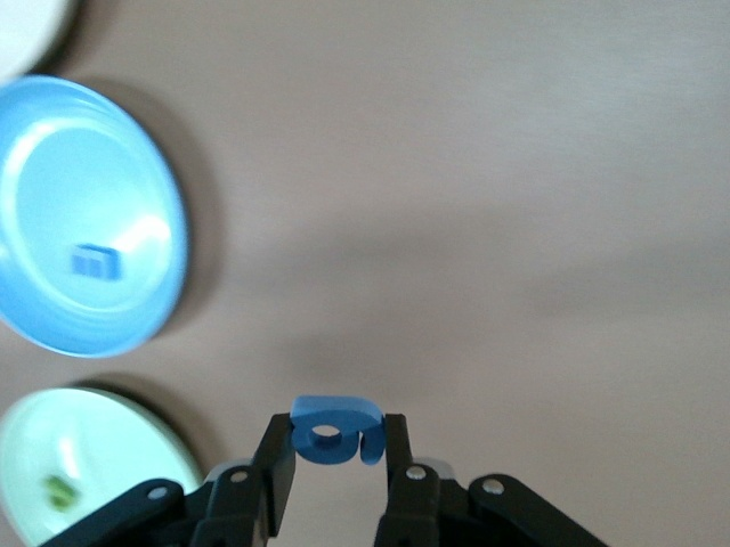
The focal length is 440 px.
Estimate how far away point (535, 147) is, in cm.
25.3
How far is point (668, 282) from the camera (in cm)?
25.3
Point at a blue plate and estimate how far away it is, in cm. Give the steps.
Location: (95, 233)
Edge pixels: (94, 91), (94, 356)
Size in the image = 356 − 91 = 265 px
True size ≈ 18.6 cm
Depth = focal length × true size / size in the image = 440 × 18.6 / 265 = 30.9 cm
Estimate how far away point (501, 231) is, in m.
0.267
